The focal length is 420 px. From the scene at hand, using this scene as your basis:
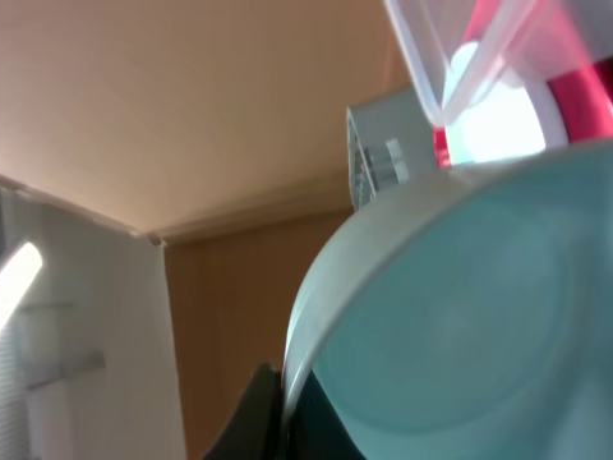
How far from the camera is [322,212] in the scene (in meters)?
1.202

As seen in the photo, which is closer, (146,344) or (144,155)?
(144,155)

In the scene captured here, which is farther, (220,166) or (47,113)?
(220,166)

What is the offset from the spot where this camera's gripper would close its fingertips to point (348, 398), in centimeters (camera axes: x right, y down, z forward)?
(1.9, 2.1, 4.4)

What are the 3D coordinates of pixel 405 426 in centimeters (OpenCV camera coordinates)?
(3.3, 6.6, 14.0)

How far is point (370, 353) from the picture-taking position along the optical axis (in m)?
0.137

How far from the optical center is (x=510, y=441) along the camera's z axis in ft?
0.456

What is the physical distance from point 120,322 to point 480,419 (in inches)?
98.83

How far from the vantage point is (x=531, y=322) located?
13.8 centimetres

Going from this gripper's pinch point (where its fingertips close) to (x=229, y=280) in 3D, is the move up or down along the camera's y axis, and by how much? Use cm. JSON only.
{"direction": "down", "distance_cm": 10.6}

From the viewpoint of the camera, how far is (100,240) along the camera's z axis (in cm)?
238.3

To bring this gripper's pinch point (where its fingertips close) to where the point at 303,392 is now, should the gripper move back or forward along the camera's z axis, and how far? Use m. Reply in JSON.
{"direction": "back", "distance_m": 0.020}

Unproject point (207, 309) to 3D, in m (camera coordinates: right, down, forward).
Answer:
(-0.272, 0.219, 1.125)

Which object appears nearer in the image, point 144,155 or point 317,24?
point 317,24

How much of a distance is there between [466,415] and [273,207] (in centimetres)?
104.1

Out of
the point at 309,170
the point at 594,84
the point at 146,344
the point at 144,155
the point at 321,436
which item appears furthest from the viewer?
the point at 146,344

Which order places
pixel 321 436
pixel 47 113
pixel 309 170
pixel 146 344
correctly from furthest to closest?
pixel 146 344
pixel 309 170
pixel 47 113
pixel 321 436

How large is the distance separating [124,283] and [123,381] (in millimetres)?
555

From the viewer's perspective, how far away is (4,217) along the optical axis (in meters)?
2.095

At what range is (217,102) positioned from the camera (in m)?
0.682

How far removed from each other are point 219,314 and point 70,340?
4.936 ft

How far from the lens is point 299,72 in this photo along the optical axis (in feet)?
2.191

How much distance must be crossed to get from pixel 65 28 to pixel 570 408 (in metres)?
0.588

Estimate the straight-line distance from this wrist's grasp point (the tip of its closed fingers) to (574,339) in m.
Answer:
0.099

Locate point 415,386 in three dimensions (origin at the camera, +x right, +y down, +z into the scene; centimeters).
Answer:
(3.6, 5.2, 13.9)

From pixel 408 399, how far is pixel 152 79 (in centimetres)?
59.5

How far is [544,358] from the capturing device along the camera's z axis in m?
0.138
